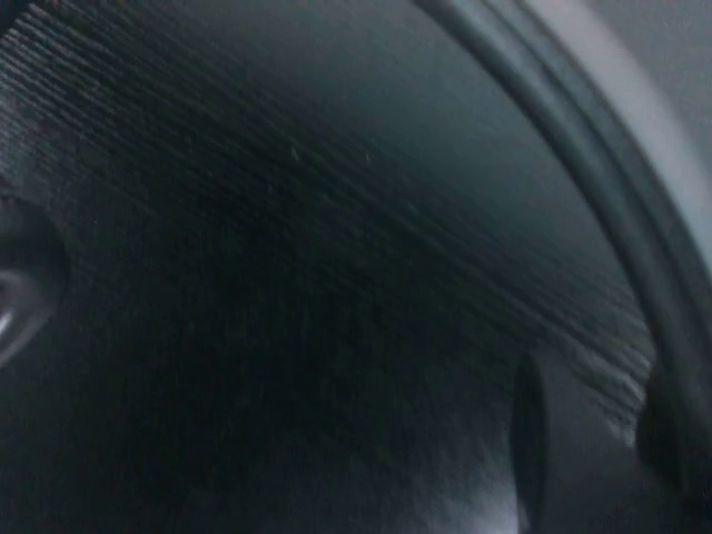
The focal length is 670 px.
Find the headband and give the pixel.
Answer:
[606, 213]

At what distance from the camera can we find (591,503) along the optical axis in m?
0.071

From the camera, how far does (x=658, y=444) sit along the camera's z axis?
0.104 metres

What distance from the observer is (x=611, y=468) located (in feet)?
0.258

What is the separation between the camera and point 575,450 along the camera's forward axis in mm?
82
